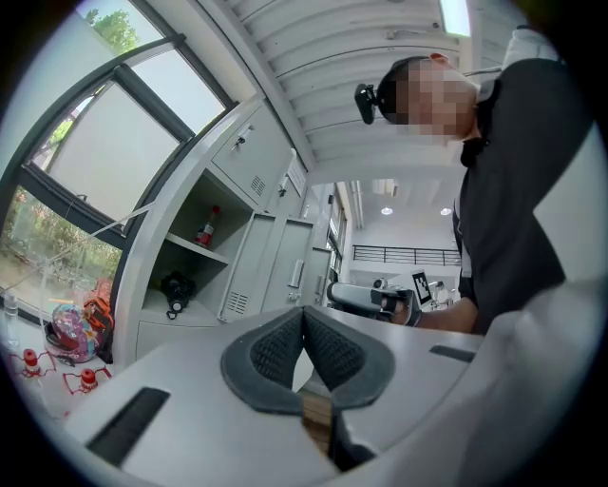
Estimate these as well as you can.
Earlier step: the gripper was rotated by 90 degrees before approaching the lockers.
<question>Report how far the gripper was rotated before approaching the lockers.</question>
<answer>The gripper was rotated by 90 degrees.</answer>
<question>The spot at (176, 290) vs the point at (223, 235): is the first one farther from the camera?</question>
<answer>No.</answer>
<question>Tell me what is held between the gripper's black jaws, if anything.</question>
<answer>Nothing</answer>
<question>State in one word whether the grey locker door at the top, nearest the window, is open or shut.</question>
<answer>Shut</answer>
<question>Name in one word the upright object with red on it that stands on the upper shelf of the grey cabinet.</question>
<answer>Bottle</answer>
